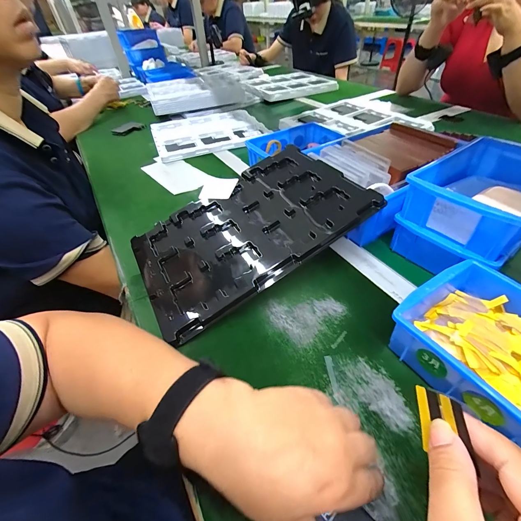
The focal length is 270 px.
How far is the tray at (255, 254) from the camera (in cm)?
40.8
